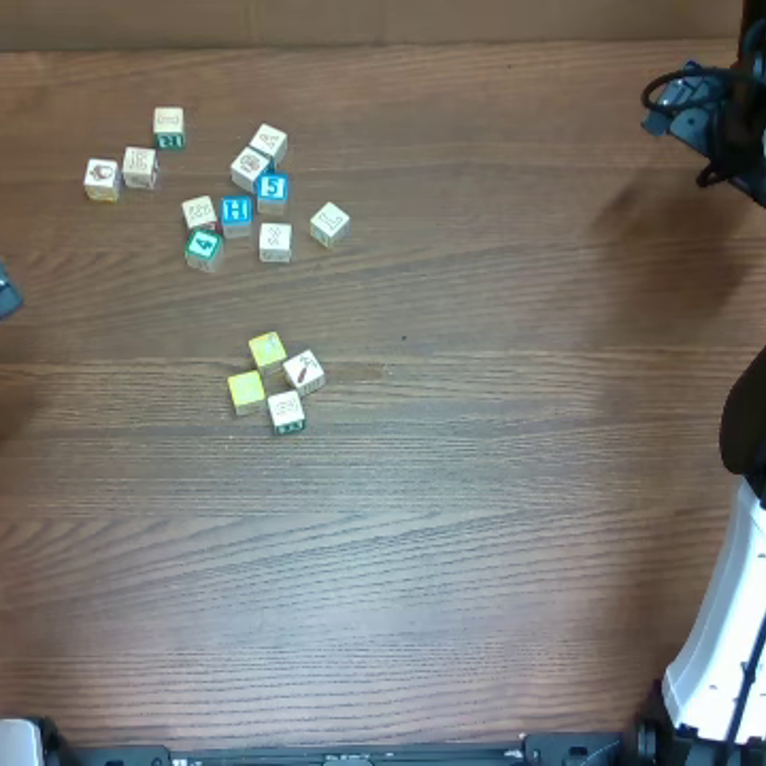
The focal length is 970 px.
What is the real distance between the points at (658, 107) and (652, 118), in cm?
1.0
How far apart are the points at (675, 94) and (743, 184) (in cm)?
9.8
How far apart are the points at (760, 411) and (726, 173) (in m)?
0.334
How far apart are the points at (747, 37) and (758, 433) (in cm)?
33.7
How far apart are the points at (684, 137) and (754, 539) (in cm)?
38.1
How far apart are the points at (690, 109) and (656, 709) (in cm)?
49.1
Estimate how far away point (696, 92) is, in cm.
82.6
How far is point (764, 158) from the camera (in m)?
0.818
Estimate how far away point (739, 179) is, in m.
0.828
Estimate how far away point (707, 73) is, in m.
0.824
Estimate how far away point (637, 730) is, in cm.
71.2
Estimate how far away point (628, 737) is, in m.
0.729
